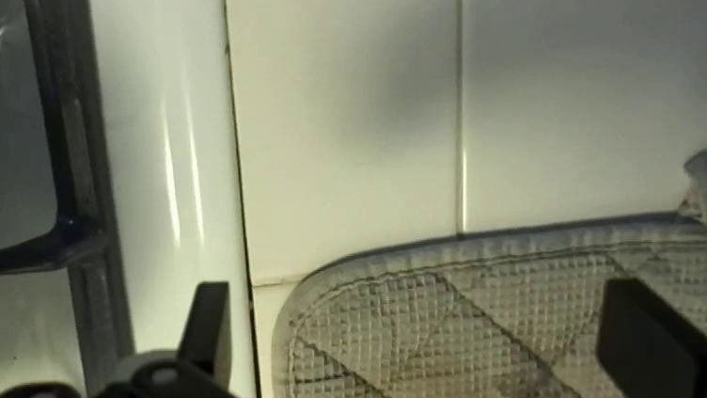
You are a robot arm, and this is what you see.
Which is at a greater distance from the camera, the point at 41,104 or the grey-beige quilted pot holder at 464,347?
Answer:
The grey-beige quilted pot holder at 464,347.
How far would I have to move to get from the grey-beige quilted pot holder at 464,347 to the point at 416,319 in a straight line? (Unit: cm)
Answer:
~2.3 centimetres.
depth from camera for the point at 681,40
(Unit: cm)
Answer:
~26.7 centimetres.
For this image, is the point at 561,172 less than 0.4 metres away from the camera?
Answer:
Yes.
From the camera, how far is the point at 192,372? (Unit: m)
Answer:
~0.113 metres.
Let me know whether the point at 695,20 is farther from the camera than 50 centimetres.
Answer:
No.
